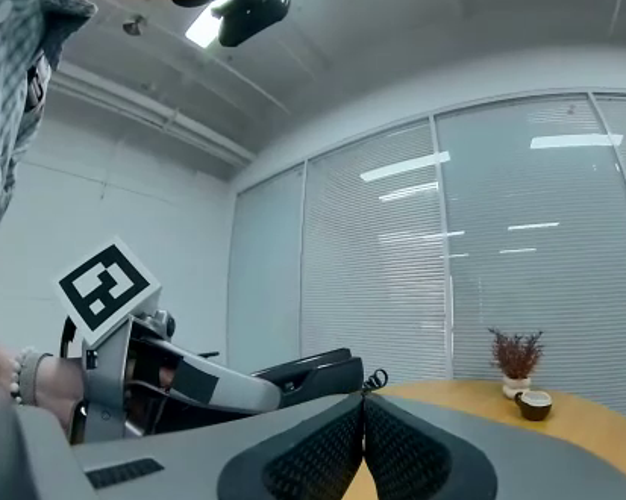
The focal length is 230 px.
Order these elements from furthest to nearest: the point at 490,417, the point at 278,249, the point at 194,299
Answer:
the point at 194,299
the point at 278,249
the point at 490,417

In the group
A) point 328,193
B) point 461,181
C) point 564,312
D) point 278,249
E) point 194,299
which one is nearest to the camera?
point 564,312

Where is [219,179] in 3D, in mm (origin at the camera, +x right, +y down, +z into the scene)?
(-1102, -825, 2686)

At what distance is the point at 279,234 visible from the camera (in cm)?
201.0

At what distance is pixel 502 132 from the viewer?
990 mm

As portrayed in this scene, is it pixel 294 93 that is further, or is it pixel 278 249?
pixel 294 93

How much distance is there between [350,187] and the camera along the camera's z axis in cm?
161.0

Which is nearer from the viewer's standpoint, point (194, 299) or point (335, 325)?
point (335, 325)

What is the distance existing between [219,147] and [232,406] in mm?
2732

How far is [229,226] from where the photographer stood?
102.73 inches

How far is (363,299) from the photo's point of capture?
135.6 cm

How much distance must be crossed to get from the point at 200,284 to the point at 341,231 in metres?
1.60

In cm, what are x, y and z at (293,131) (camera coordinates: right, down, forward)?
(-22.4, -117.5, 223.6)

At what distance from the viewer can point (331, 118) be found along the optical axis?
75.75 inches

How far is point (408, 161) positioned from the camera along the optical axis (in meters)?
1.36

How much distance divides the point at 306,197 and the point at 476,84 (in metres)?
1.49

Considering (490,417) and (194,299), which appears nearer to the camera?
(490,417)

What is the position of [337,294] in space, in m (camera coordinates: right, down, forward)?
(0.155, 0.294, 1.490)

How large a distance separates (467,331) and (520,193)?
78.3 cm

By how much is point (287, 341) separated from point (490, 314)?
1420mm

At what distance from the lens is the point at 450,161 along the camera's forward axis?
117.0 centimetres

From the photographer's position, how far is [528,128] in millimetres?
891

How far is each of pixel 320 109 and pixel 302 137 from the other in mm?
309
